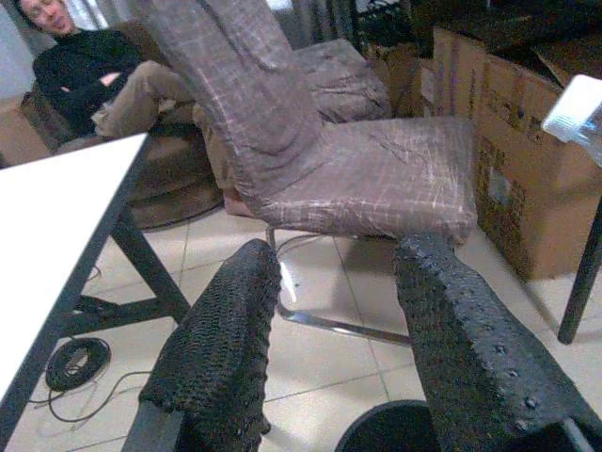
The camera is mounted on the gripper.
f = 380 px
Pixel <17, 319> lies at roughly 284 mm from the camera.
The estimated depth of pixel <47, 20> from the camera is 1279 mm.
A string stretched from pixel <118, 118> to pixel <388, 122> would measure 833 mm.
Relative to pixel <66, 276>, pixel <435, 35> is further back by 848 mm.
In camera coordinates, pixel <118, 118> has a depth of 1192 mm.
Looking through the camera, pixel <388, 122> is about 929 mm away.
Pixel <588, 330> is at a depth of 838 mm.
